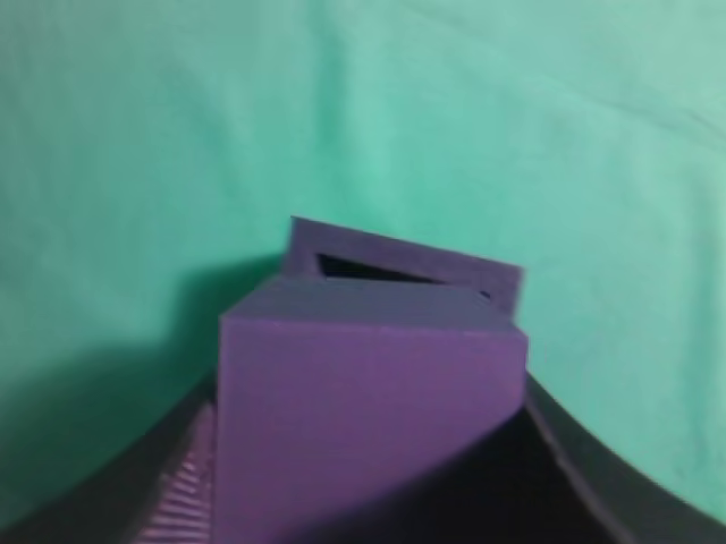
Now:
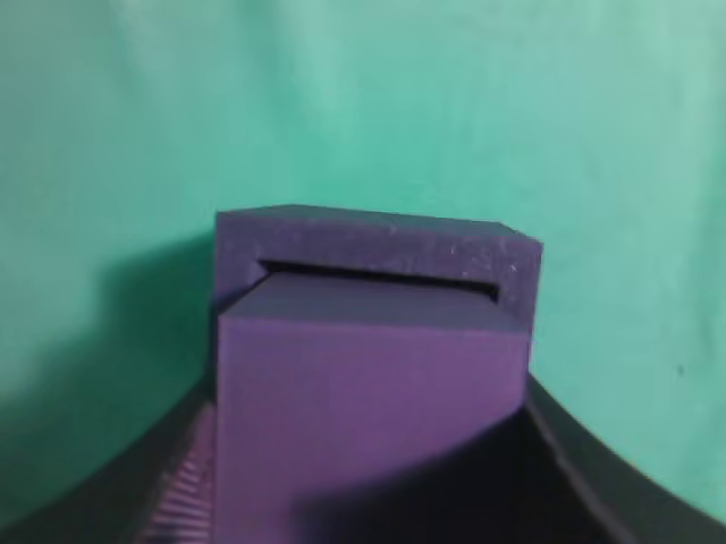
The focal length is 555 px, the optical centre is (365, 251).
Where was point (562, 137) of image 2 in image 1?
[561, 245]
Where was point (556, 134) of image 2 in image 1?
[556, 242]
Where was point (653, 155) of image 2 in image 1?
[637, 264]
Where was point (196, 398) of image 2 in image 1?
on the gripper
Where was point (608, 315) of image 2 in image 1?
[600, 396]
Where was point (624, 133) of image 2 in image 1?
[612, 245]
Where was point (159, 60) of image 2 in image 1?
[244, 166]
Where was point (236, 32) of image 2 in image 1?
[306, 148]
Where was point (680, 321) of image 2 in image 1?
[661, 406]
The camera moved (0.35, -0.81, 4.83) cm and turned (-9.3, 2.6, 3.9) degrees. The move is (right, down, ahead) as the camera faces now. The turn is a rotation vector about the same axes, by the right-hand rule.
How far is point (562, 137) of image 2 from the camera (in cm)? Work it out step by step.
Same point in image 1: (561, 245)
Lens distortion: small
With the camera's turn undone = (561, 245) rotated by (9.3, -2.6, -3.9) degrees = (532, 142)
Parallax in x = 532 − 562 = -30 px
Pixels from centre = 532 − 365 = 167 px
Depth = (focal length × move right − pixels from centre × move ahead) / parallax = (555 × 0.35 − 167 × 4.83) / (-30) = (194.25 − 806.61) / (-30) = -612.36 / (-30) = 20.4 cm
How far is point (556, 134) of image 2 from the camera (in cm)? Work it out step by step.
Same point in image 1: (556, 242)
Lens distortion: small
With the camera's turn undone = (556, 242) rotated by (9.3, -2.6, -3.9) degrees = (527, 139)
Parallax in x = 527 − 556 = -29 px
Pixels from centre = 527 − 365 = 162 px
Depth = (focal length × move right − pixels from centre × move ahead) / parallax = (555 × 0.35 − 162 × 4.83) / (-29) = (194.25 − 782.46) / (-29) = -588.21 / (-29) = 20.3 cm
